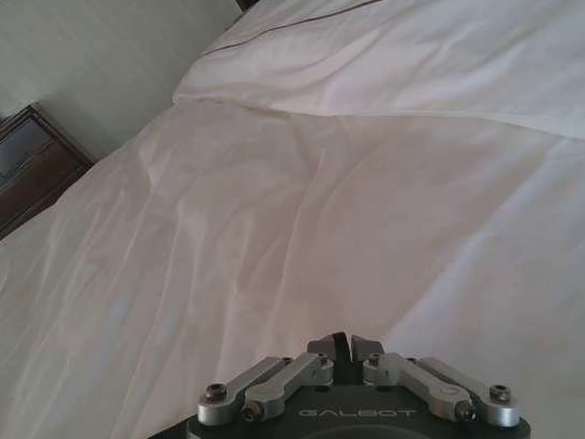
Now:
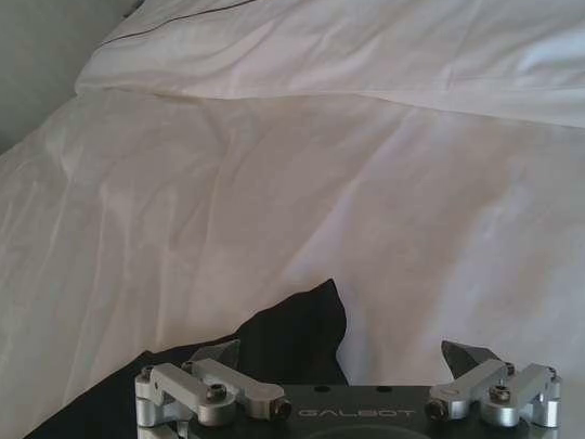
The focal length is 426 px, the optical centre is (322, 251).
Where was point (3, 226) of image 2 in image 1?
[88, 232]
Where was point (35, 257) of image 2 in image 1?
[107, 271]
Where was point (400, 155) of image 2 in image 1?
[544, 203]
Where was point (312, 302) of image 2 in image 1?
hidden
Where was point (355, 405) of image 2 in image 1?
on the gripper
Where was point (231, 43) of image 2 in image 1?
[328, 54]
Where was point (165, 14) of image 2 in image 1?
[262, 25]
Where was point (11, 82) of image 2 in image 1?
[123, 91]
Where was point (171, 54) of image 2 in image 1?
[265, 66]
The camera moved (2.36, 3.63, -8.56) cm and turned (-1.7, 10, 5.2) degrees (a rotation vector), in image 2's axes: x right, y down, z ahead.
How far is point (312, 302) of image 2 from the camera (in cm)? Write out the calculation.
Same point in image 1: hidden, so can't triangulate
Depth by eye ~ 32.9 cm
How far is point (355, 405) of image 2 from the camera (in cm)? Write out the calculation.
Same point in image 1: it moves with the camera, so can't triangulate
Depth by eye ~ 12.8 cm
